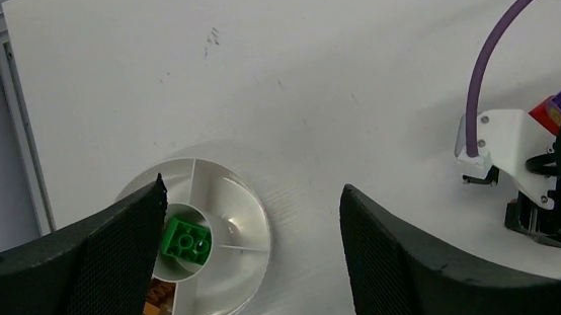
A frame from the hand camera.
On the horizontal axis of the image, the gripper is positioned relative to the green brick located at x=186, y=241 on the right.
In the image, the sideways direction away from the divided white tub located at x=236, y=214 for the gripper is right.
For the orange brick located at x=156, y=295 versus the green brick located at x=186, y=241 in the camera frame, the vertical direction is down.
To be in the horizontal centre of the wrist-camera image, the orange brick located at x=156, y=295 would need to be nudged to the right.
